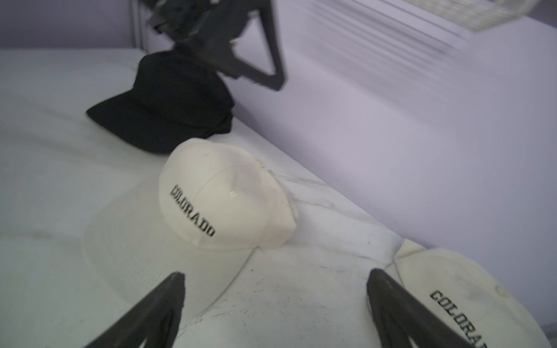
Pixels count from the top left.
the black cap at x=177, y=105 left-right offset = 18.0 cm to the left
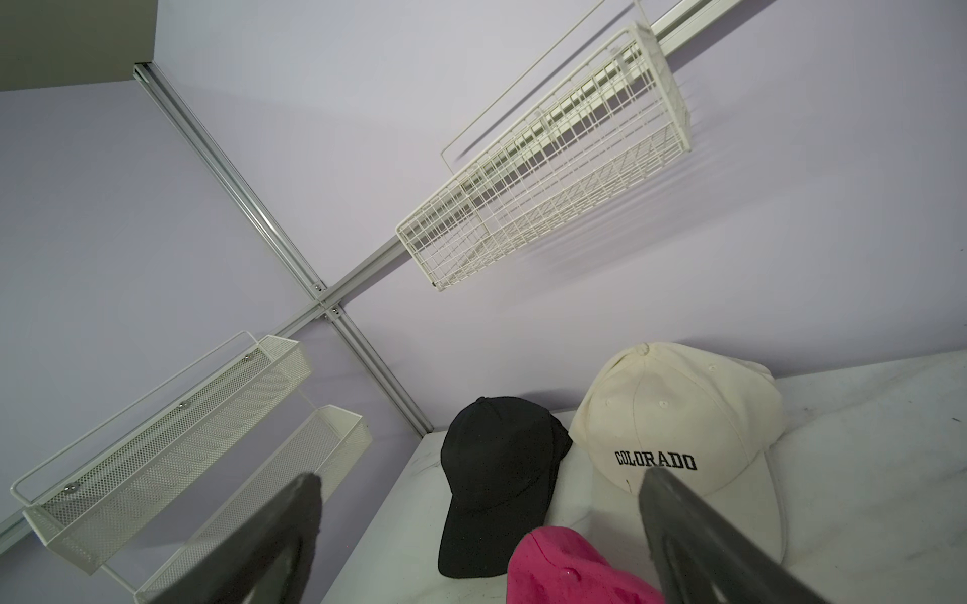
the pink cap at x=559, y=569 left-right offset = 6.8 cm to the right
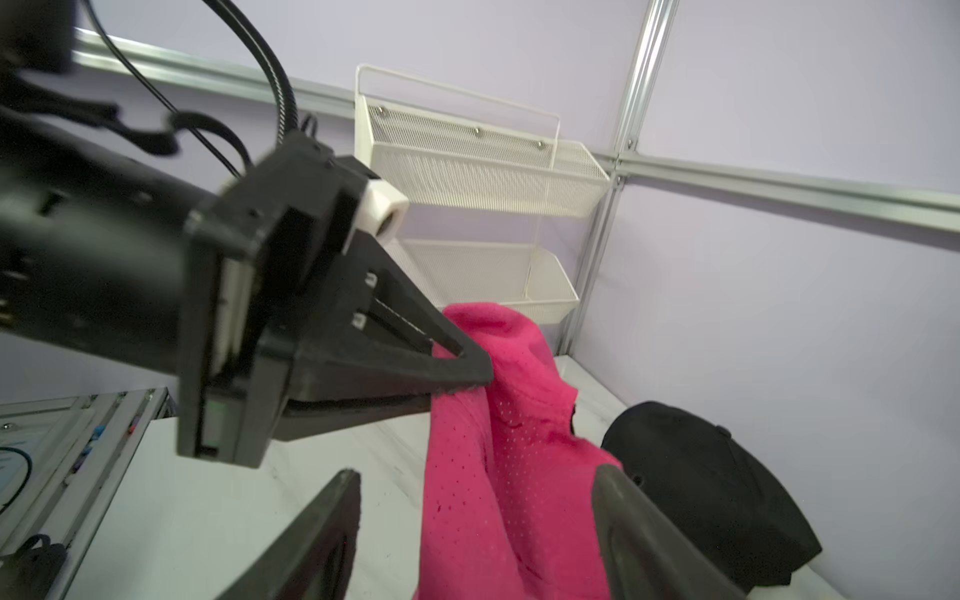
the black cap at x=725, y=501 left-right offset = 24.9 cm to the right
